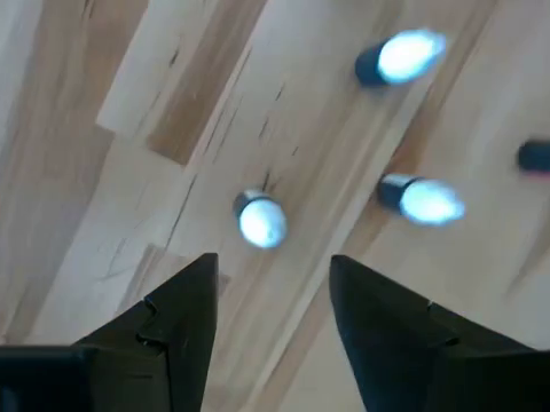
> Fingertips: closer than 8.6 centimeters to the bottle near [258, 211]? (Y/N)
Y
